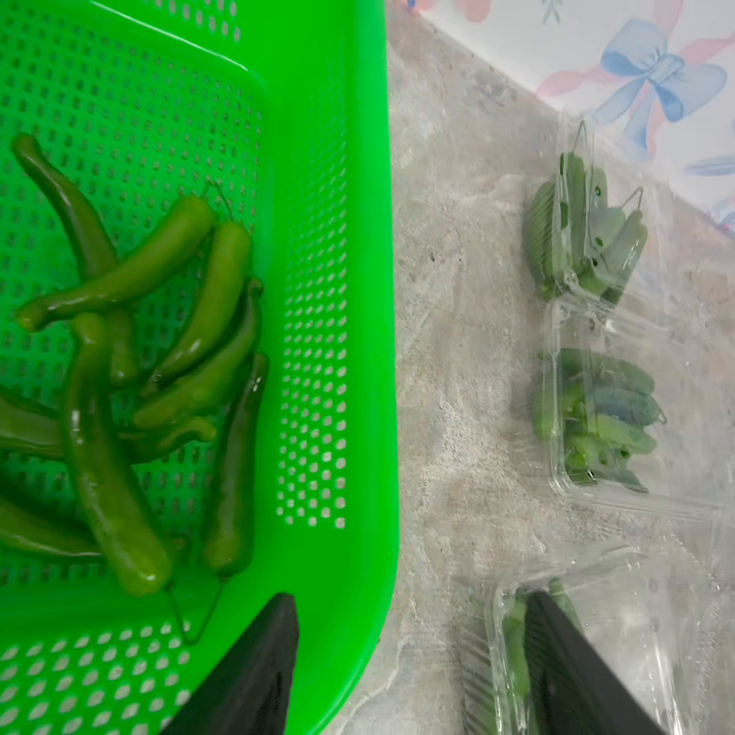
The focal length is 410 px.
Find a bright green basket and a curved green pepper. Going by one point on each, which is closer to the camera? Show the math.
Bright green basket: pixel (162, 93), depth ≈ 24.3 cm
Curved green pepper: pixel (170, 246), depth ≈ 19.3 cm
Compare the depths: 19.3 < 24.3
Closer to the camera: curved green pepper
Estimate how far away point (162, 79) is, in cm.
24.6
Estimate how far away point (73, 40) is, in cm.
22.7
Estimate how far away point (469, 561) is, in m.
0.266
